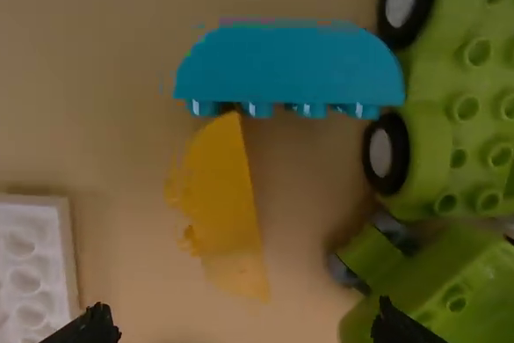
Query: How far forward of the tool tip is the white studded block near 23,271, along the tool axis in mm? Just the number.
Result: 40
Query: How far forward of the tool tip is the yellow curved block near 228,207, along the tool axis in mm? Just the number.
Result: 29
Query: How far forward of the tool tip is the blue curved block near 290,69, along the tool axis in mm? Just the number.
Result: 32
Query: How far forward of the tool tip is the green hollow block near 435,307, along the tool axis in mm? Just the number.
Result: 14
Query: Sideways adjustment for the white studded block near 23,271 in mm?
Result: 88 to the left
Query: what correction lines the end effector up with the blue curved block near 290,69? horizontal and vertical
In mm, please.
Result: 14 to the right, 63 up
